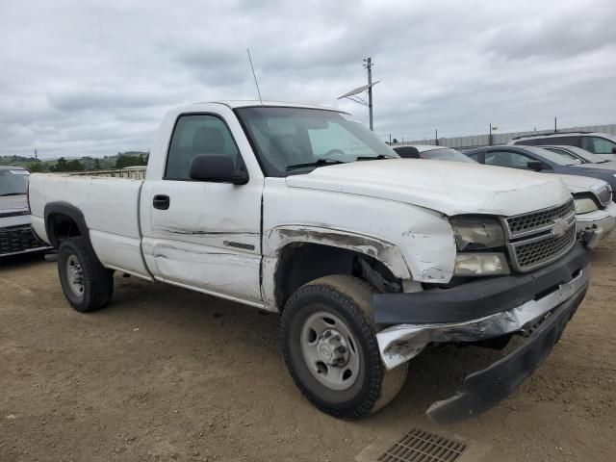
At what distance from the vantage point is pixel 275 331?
4.83m

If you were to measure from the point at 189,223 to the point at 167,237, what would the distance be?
1.15 feet

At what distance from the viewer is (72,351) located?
4.59m

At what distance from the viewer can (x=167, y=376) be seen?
400 centimetres

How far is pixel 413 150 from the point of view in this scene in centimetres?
515

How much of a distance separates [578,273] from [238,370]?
2516 mm

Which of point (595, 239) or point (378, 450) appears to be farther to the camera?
point (595, 239)

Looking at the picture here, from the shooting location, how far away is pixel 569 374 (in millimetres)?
3686

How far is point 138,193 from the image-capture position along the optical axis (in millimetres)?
4527

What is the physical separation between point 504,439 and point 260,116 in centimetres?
271

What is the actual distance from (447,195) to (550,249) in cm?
81

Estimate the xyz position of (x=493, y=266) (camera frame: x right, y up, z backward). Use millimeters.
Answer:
(969, -184, -2738)

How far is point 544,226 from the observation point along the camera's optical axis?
3002 mm

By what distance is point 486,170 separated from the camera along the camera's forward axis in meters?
3.44

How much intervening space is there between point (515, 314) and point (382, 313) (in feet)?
2.24

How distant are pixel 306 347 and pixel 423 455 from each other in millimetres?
921

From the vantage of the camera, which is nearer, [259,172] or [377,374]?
[377,374]

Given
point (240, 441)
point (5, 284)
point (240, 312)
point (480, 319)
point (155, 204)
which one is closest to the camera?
point (480, 319)

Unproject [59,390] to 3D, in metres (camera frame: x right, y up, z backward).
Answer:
(-1.83, -1.17, -3.85)

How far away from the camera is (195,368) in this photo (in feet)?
13.6

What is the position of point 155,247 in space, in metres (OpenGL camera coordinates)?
(-1.28, -0.14, -4.38)

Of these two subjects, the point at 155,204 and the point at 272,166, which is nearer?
the point at 272,166

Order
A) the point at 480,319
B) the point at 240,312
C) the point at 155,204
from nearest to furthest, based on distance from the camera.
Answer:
the point at 480,319 < the point at 155,204 < the point at 240,312
